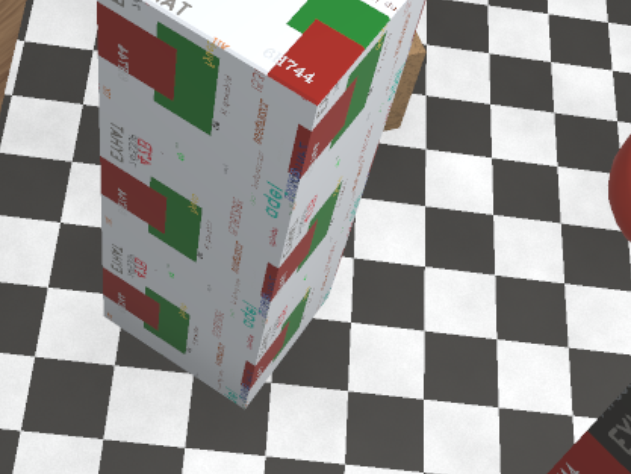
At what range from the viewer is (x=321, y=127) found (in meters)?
0.325

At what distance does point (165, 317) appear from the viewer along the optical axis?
0.457 m

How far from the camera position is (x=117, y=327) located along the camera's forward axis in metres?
0.490

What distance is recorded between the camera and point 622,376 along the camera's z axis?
1.685 ft

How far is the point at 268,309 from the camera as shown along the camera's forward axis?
40.4 centimetres

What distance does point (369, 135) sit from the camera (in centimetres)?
39.3

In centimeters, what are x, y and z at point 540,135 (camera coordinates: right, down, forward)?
(11.0, -4.9, 57.7)

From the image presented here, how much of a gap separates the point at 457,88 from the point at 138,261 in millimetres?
218

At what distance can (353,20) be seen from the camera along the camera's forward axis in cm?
32.3

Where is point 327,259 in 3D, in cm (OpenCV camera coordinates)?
(0.5, 0.9, 45.6)

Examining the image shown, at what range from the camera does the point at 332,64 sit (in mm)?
314

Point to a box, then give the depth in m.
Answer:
(242, 123), 0.332 m
